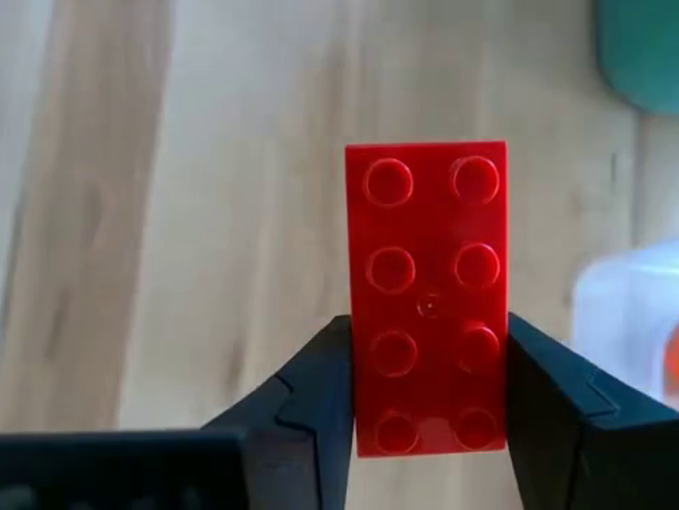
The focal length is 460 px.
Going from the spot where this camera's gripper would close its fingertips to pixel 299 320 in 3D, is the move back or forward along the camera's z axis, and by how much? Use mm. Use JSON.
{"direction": "forward", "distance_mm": 87}

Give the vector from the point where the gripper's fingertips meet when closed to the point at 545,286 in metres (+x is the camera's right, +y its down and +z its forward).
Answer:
(0.080, -0.004, 0.107)

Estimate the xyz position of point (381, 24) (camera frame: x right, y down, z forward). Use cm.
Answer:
(2.0, -10.7, 21.2)

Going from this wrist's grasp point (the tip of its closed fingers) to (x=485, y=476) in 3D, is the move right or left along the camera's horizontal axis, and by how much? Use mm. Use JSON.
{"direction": "right", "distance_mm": 47}

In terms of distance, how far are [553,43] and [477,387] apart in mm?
211

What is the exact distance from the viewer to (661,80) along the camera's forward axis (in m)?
0.196

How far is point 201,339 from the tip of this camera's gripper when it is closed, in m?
0.111

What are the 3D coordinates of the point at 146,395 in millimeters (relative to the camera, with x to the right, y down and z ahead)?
(-74, 55, 183)

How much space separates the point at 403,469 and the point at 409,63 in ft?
0.601

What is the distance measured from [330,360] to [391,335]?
0.014 metres

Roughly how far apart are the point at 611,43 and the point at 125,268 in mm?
244

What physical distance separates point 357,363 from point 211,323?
0.114m

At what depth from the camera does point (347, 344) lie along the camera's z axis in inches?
3.51

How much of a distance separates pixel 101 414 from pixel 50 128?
112 mm

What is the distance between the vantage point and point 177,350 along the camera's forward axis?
18.7cm

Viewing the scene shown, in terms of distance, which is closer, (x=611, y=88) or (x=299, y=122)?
(x=299, y=122)

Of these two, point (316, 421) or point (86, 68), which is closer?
point (316, 421)

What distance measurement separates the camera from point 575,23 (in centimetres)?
23.0

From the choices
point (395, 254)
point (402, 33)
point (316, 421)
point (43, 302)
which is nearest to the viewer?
point (316, 421)

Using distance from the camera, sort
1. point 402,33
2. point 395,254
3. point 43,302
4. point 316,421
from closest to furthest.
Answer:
point 316,421
point 395,254
point 43,302
point 402,33

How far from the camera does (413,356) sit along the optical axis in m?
0.088

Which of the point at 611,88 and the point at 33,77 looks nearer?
the point at 33,77

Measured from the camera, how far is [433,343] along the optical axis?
0.288 ft

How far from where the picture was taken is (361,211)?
3.46 inches

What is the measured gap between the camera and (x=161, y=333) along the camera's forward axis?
18.6 centimetres

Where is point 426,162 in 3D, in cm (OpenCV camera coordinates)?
(1.7, -1.7, 8.6)

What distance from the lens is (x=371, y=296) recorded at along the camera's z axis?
0.088 meters
